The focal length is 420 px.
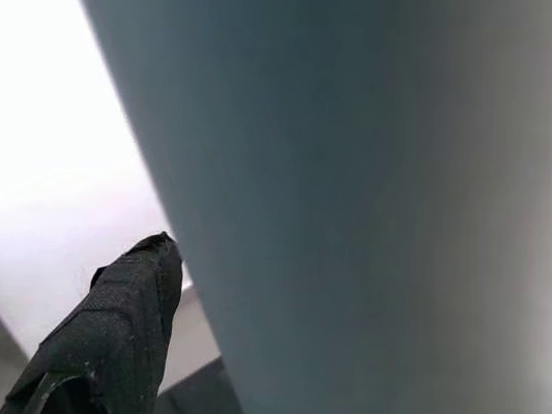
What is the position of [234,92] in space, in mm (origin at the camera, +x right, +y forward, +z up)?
(-5, 46, 13)

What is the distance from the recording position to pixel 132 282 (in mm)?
78

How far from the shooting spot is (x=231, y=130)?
4.8cm

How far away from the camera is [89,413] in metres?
0.060

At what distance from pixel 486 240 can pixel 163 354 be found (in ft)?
0.207

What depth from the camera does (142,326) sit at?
0.074 meters

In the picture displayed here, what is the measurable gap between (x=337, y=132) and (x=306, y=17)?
0.013 m

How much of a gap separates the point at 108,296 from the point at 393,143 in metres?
0.056

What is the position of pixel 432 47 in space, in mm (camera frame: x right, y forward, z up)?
(17, 47, 18)

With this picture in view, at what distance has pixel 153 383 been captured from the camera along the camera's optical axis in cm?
7.9

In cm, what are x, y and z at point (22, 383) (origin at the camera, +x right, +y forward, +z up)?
(-3.7, 6.0, -2.6)

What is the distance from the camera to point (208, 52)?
0.152ft

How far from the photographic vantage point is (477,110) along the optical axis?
0.050 meters

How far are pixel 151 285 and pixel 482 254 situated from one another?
5.8cm

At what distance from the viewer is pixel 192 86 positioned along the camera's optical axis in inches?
1.95

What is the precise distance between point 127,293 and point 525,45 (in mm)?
70

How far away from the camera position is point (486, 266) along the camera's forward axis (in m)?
0.050
